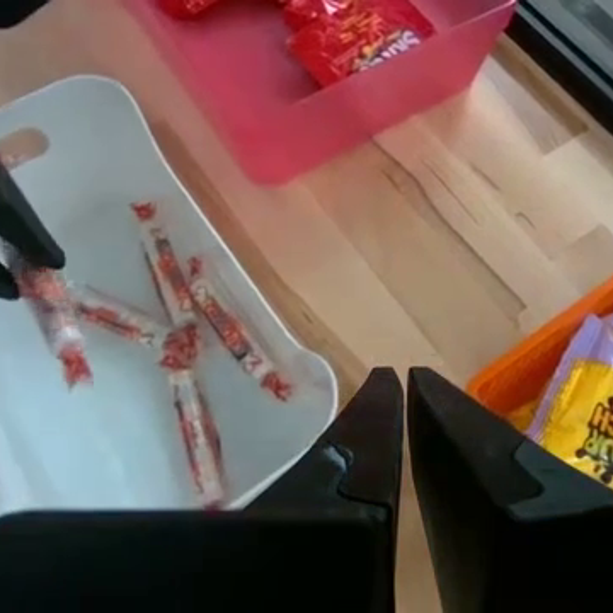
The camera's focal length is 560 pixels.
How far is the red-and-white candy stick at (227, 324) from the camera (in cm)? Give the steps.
Actual span ≈ 8.2 cm
Edge pixels: (187, 268), (281, 398)
Apparent span = √((281 − 187)² + (398 − 268)²) = 160 px
Depth = focal length × actual span / apparent span = 560 × 8.2 / 160 = 28.7 cm
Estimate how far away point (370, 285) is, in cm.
30.0
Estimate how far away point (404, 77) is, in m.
0.30
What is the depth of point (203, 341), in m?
0.27
